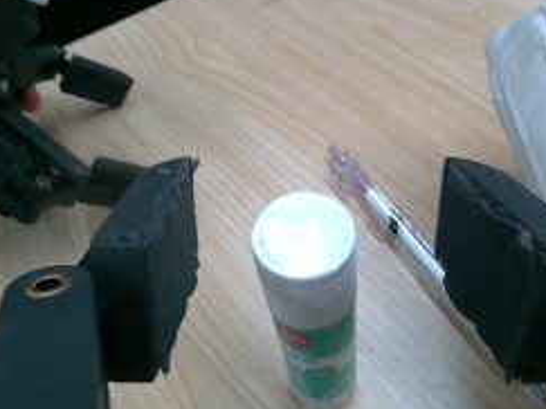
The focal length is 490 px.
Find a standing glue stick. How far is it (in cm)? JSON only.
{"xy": [308, 288], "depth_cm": 11.4}
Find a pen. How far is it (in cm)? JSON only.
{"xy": [387, 219], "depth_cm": 22.4}
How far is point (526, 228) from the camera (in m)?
0.07
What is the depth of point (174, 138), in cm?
29.4
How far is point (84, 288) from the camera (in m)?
0.07
